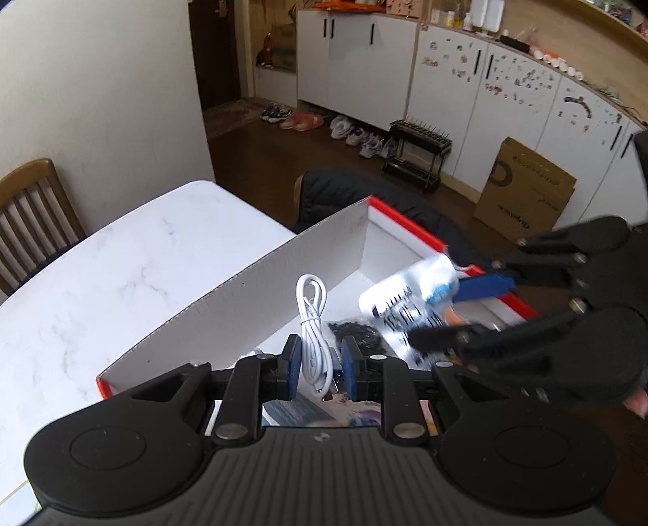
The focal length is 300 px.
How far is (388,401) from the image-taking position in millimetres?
74

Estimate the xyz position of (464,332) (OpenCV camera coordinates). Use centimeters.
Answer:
(7.6, 3.3, 14.6)

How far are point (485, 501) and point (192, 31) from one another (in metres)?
2.955

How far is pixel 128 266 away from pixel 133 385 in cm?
23.0

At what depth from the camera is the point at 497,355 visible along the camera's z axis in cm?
12.0

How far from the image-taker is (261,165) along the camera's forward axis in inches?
73.61

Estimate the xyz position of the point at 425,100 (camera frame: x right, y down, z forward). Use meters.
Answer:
(0.619, -0.997, 1.514)

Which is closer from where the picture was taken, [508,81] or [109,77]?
[109,77]

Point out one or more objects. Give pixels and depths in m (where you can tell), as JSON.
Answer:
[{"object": "coiled white cable", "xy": [312, 323]}, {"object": "marble table", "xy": [101, 263], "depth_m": 0.357}]

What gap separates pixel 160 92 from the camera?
834mm

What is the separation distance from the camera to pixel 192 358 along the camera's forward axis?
0.227 meters

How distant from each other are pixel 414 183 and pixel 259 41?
1961 mm

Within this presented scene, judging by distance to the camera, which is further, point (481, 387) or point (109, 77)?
point (109, 77)

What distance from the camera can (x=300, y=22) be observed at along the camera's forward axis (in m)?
1.701

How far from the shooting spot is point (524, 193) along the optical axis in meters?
1.257

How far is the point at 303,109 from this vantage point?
7.546ft

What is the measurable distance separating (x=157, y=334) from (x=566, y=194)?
163.4cm

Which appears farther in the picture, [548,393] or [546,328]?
[546,328]
